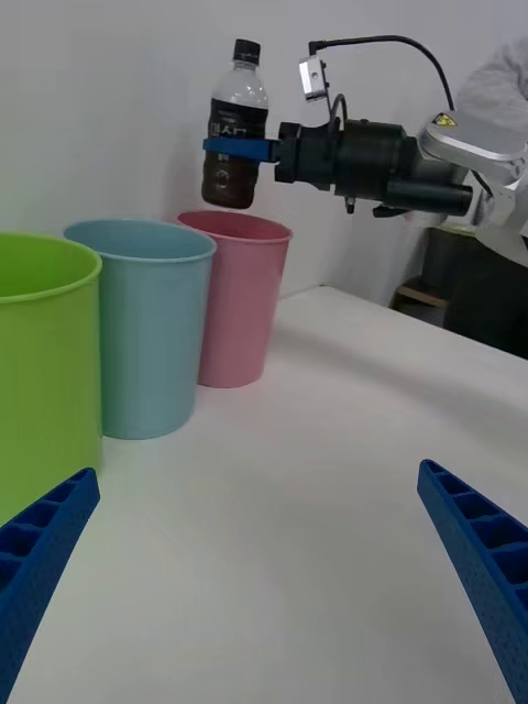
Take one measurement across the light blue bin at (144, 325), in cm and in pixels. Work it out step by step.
Physical size ≈ 23.8 cm
Edge pixels: (135, 220), (176, 429)
Apparent size = √((176 - 135)² + (429 - 220)²) = 213 px
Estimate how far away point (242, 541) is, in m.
0.368
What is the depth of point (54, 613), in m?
0.290
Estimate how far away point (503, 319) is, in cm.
111.5
